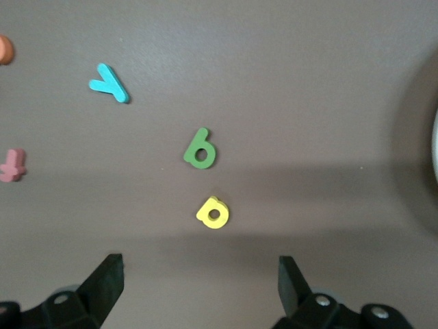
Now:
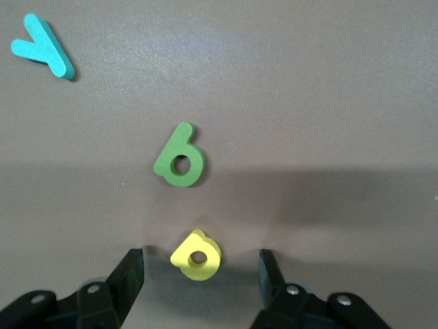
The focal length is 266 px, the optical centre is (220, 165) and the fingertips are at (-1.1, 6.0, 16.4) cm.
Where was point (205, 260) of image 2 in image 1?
[218, 215]
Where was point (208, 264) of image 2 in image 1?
[221, 217]
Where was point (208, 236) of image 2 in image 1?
[220, 199]
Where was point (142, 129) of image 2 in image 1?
[174, 133]
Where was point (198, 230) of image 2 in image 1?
[213, 196]
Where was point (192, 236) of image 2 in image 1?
[210, 200]
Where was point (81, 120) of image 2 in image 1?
[134, 129]
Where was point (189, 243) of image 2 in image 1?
[208, 205]
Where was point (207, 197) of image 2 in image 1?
[218, 174]
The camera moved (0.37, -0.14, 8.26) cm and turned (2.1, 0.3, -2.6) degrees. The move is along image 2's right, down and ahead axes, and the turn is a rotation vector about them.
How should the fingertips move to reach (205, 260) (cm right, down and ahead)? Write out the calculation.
Match in image 1: (218, 215)
Lens distortion: small
With the camera's turn undone = (218, 215) rotated by (-2.1, -0.3, 2.6) degrees = (214, 225)
Parallax in y = 225 - 260 = -35 px
Pixels from centre = 225 - 165 = 60 px
Depth = (focal length × move down - pixels from centre × move ahead) / parallax = (266 × (-0.14) - 60 × 8.26) / (-35) = (-37.24 - 495.6) / (-35) = -532.84 / (-35) = 15.2 cm
Right of the camera = (x - centre x) × depth / focal length = (205 - 220) × 15.2 / 266 = -0.9 cm
Down from the camera = (y - centre y) × depth / focal length = (260 - 165) × 15.2 / 266 = 5.4 cm
Offset = (right, down, depth) - fingertips = (-0.9, 5.4, 15.2) - (-1.1, 6.0, 16.4) = (0.2, -0.6, -1.2) cm
Between the fingers? yes
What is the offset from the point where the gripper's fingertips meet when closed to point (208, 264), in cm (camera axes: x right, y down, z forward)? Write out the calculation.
Match in image 1: (221, 217)
Lens distortion: small
With the camera's turn undone = (221, 217) rotated by (-2.1, -0.3, 2.6) degrees = (217, 227)
Parallax in y = 227 - 264 = -37 px
Pixels from centre = 227 - 165 = 62 px
Depth = (focal length × move down - pixels from centre × move ahead) / parallax = (266 × (-0.14) - 62 × 8.26) / (-37) = (-37.24 - 512.12) / (-37) = -549.36 / (-37) = 14.8 cm
Right of the camera = (x - centre x) × depth / focal length = (208 - 220) × 14.8 / 266 = -0.7 cm
Down from the camera = (y - centre y) × depth / focal length = (264 - 165) × 14.8 / 266 = 5.5 cm
Offset = (right, down, depth) - fingertips = (-0.7, 5.5, 14.8) - (-1.1, 6.0, 16.4) = (0.4, -0.5, -1.6) cm
Between the fingers? yes
